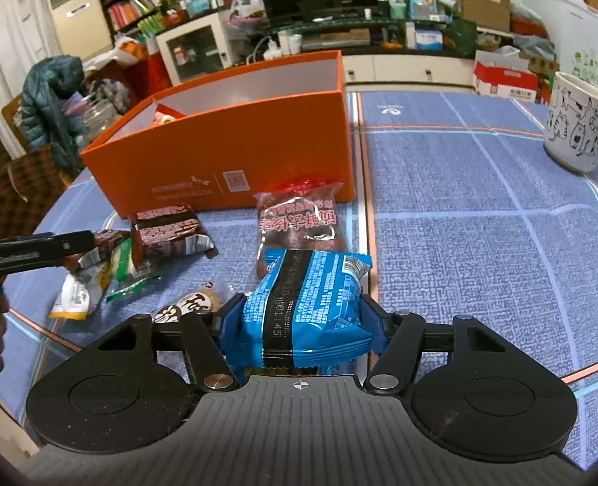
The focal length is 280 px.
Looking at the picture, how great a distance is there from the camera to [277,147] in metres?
0.211

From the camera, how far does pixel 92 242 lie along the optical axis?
198 millimetres

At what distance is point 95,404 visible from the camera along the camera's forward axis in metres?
0.042

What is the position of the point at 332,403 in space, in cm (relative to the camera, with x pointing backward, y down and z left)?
(-5.2, 3.4, -0.7)

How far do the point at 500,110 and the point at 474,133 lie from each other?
130 mm

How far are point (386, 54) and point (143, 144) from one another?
53.72 inches

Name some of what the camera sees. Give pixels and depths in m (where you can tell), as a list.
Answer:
- orange box (231, 148): 0.216 m
- clear red-printed packet (297, 224)
- blue snack packet (308, 299): 0.121 m
- blue tablecloth (468, 231): 0.199 m

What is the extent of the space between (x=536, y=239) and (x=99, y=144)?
464 mm

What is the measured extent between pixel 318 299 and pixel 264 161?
0.141 m

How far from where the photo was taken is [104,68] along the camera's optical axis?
1.087 metres

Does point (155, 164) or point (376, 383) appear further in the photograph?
point (155, 164)

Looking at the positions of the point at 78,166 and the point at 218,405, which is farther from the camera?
the point at 78,166

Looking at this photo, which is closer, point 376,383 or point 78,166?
point 376,383

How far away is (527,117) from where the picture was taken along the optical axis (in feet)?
1.025

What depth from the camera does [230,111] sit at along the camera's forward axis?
0.190m

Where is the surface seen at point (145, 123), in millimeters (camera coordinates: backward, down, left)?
(-338, -172, 224)

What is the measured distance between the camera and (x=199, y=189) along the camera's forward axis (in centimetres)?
25.3

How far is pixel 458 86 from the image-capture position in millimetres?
1126
